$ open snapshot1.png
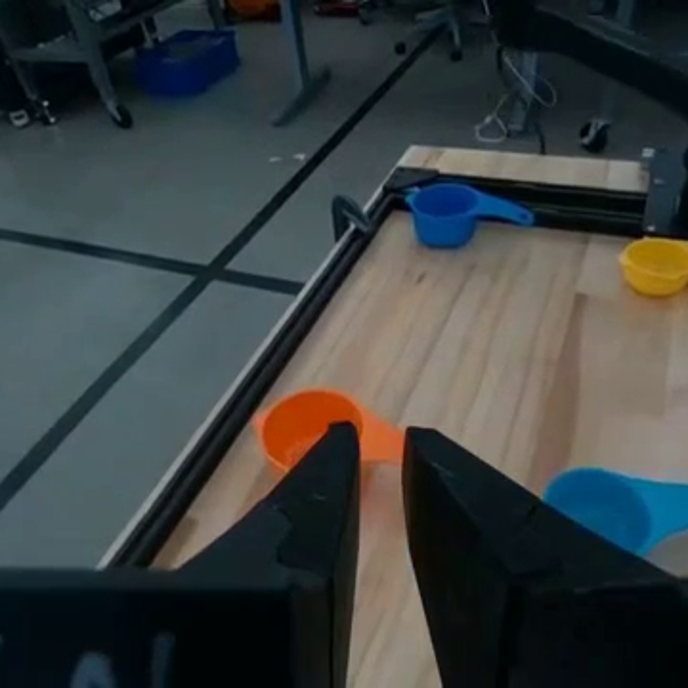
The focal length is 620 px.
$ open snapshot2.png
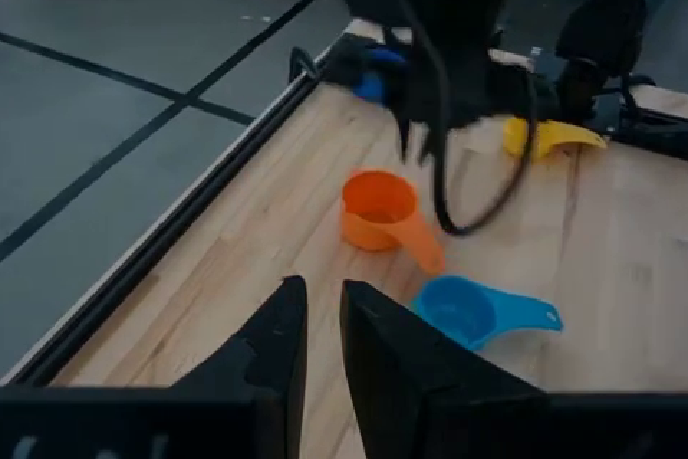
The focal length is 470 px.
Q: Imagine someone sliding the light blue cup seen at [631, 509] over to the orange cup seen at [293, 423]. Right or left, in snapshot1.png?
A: left
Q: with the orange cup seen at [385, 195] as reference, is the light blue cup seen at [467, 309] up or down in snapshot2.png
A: down
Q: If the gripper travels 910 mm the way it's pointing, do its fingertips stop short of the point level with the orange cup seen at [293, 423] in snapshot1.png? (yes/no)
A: no
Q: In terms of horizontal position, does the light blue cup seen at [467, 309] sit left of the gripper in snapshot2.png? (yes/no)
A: no
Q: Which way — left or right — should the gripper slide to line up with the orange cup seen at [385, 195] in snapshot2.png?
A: right
